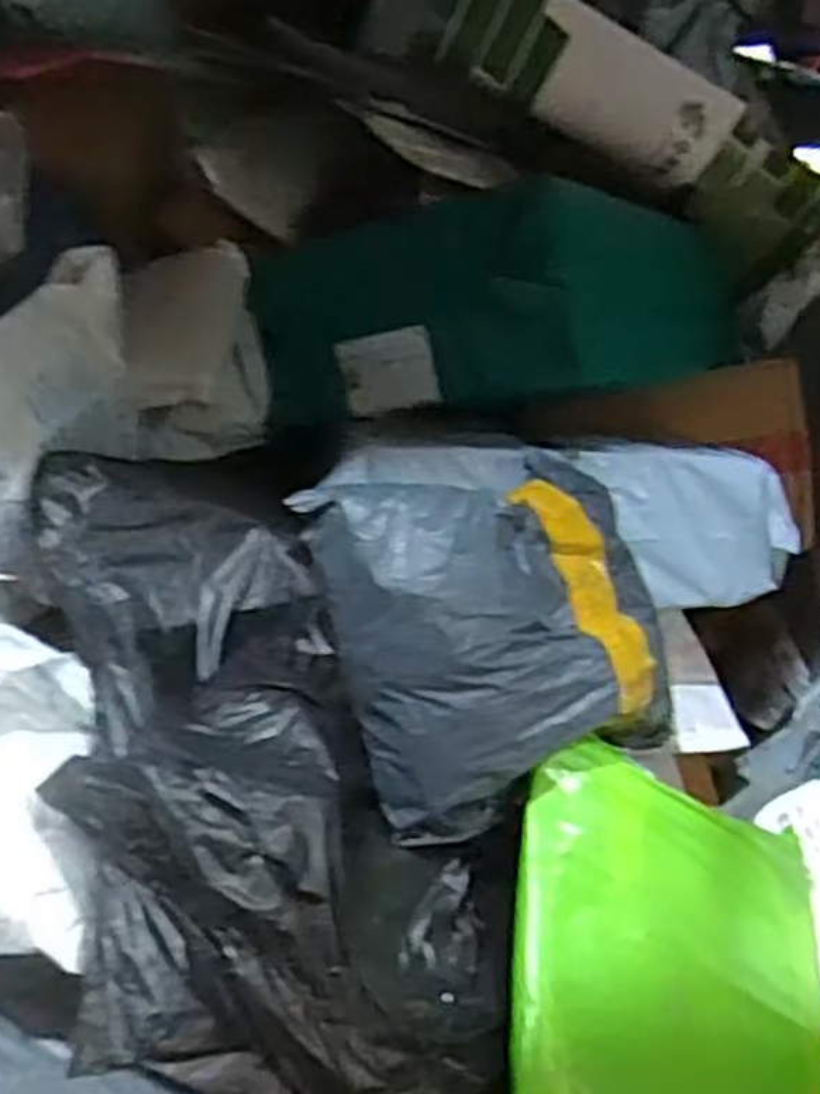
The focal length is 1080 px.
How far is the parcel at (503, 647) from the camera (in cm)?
58.2
